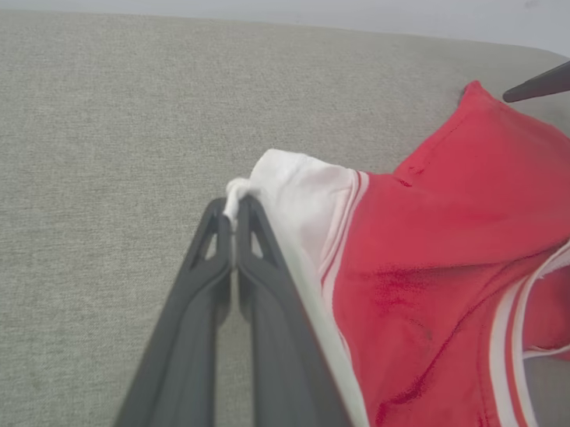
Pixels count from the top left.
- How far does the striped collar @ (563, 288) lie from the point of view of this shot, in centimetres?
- I'd estimate 27.2 cm.
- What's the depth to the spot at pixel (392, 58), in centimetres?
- 44.0 cm from the camera.
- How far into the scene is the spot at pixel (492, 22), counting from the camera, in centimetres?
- 74.8 cm, roughly.
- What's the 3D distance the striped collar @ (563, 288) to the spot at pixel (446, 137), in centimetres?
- 14.4 cm
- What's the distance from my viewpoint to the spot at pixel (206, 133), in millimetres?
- The depth is 284 mm.
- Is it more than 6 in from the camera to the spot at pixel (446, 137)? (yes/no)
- yes
